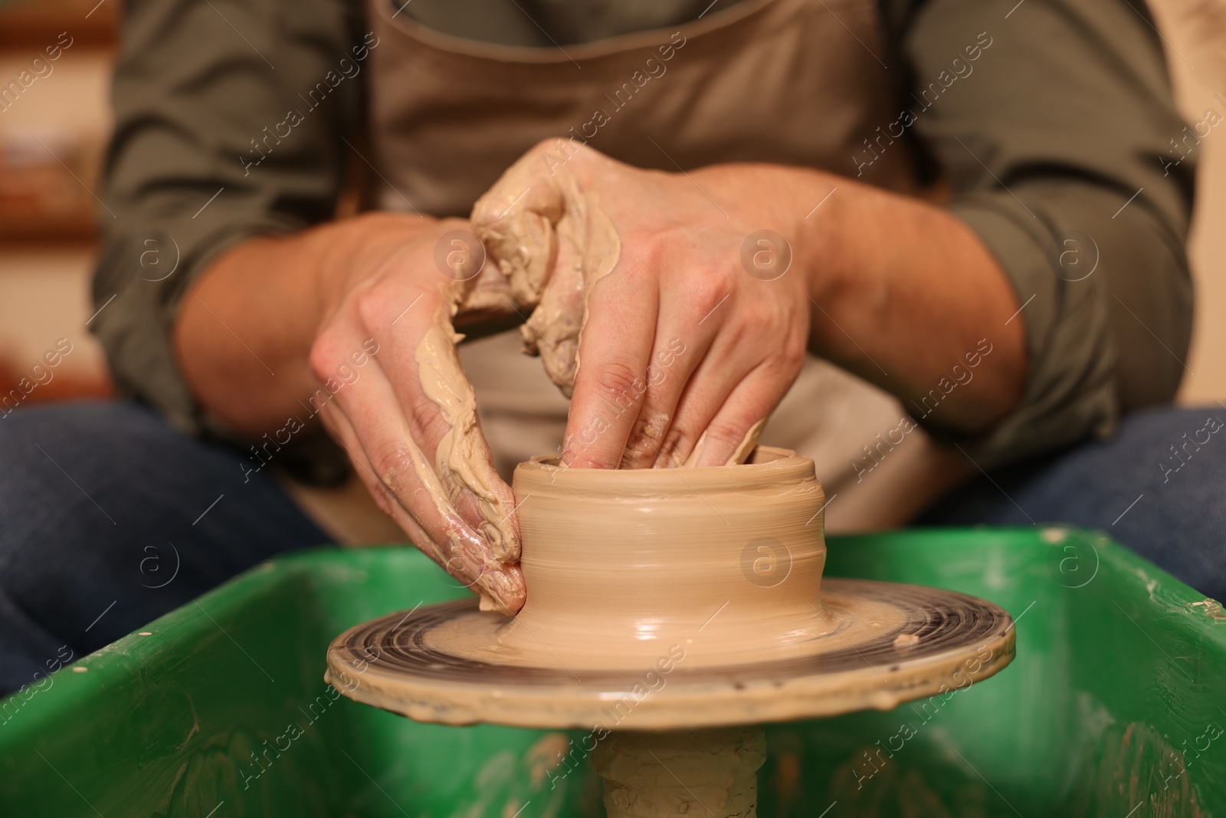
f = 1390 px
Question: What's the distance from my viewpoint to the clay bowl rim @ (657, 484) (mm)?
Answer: 580 millimetres.

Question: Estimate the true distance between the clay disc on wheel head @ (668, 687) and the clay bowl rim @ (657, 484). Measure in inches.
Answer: 3.6 inches.

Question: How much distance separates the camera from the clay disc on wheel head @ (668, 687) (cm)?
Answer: 52.4 centimetres.

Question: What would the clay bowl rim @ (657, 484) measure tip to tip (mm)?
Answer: 128 millimetres.

